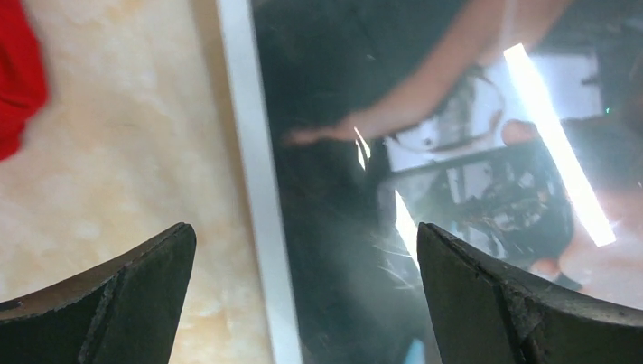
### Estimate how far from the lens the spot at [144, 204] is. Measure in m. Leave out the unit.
0.236

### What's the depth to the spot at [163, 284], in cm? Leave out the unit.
11.5

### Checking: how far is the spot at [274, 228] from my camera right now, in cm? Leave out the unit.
23.3

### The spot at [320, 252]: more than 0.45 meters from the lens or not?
No.

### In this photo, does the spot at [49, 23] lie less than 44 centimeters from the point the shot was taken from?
Yes.

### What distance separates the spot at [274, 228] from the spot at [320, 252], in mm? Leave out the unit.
30

